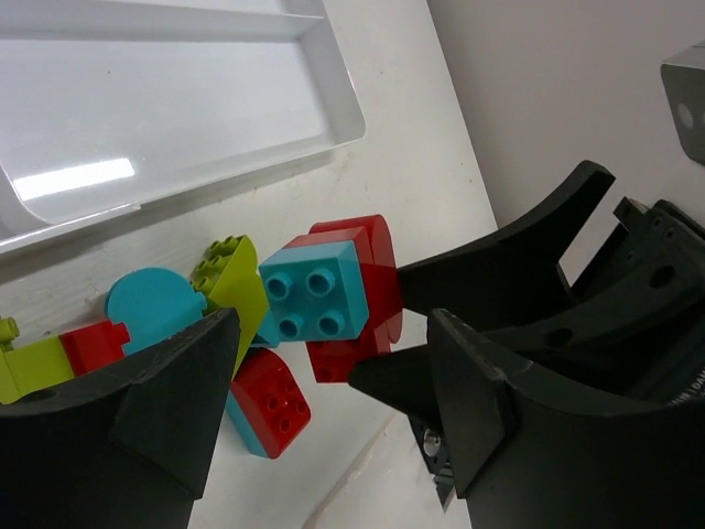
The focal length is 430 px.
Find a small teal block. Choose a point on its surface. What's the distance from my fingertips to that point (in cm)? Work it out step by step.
Where the fingertips would meet: at (337, 317), depth ≈ 14.9 cm
Small teal block: at (314, 289), depth ≈ 14.8 cm
Forward = object depth − fingertip depth = 14.8 − 14.9 = -0.1 cm
Right of the fingertips ≈ -0.8 cm
Down from the fingertips ≈ -1.0 cm
Straight-line distance = √(forward² + right² + down²) = √((-0.1)² + (-0.8)² + (-1.0)²) = 1.3 cm
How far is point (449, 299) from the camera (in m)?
0.23
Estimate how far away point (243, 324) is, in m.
0.26
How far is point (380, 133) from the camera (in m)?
0.45
